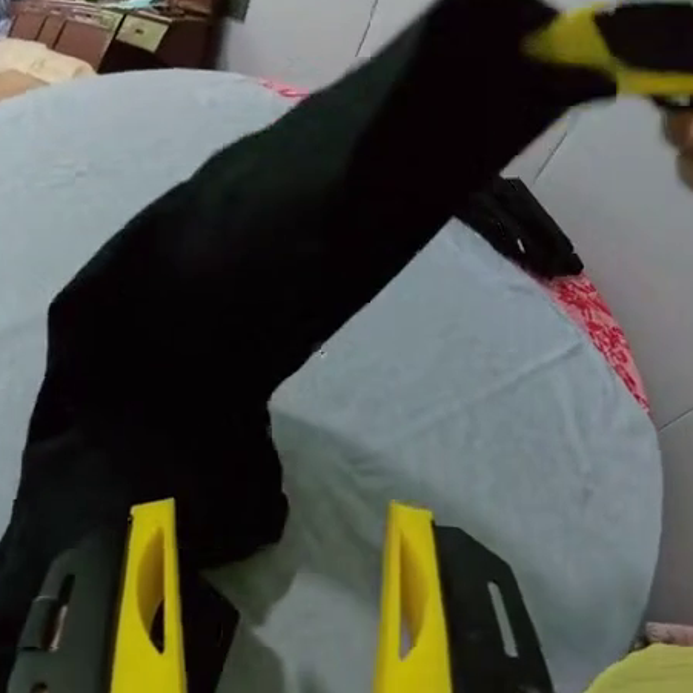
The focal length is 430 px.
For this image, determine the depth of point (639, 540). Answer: It's roughly 507 mm from the lens.
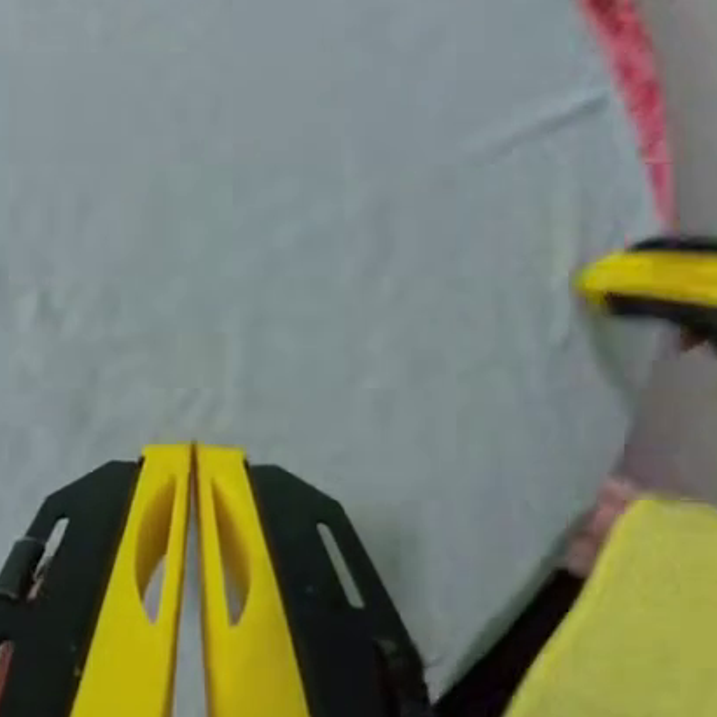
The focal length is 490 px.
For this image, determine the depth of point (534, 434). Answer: It's roughly 230 mm from the lens.
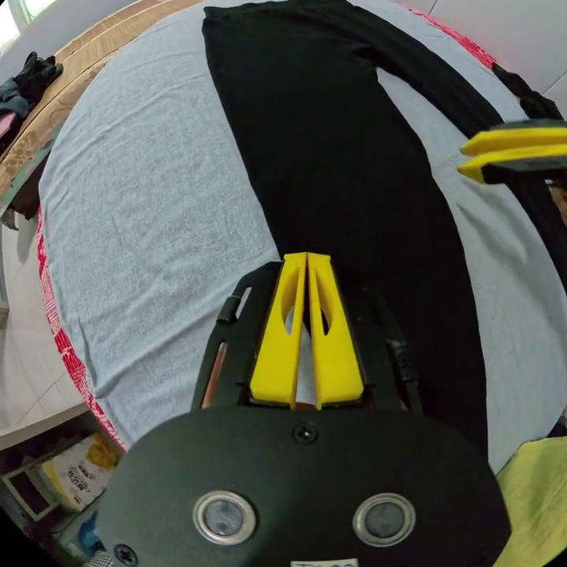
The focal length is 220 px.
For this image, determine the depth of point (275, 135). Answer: It's roughly 220 mm from the lens.
